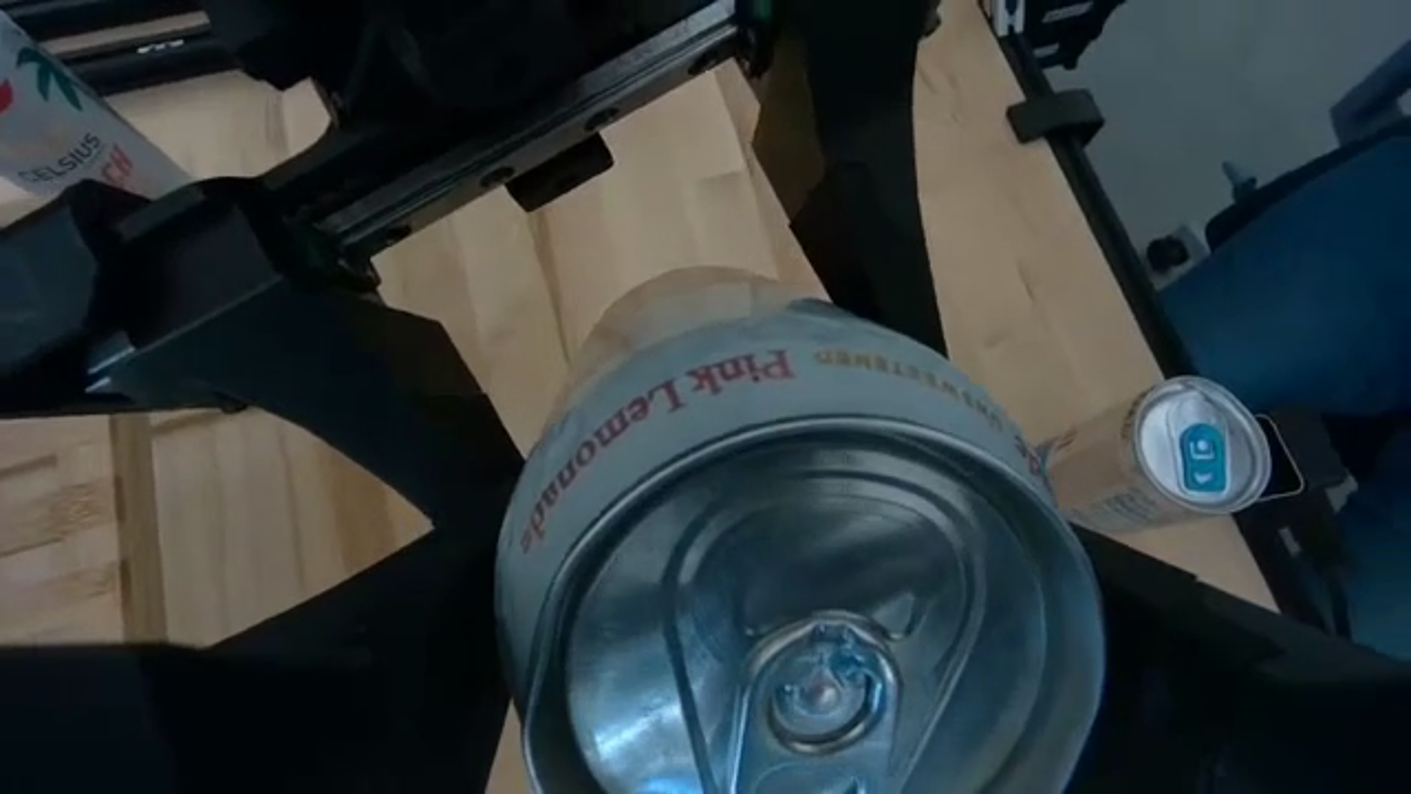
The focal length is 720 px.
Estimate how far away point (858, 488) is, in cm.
7.6
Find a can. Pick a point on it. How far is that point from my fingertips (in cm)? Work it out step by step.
Where the fingertips would meet: at (776, 529), depth ≈ 11.0 cm
Can: at (1162, 462), depth ≈ 26.7 cm
Ahead = object depth - fingertip depth = 26.7 - 11.0 = 15.7 cm
Right of the fingertips ≈ 16.0 cm
Down from the fingertips ≈ 0.3 cm
Total distance = sqrt(ahead^2 + right^2 + down^2) = sqrt(15.7^2 + 16.0^2 + 0.3^2) = 22.4 cm
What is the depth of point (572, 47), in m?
0.112
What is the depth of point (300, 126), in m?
0.458
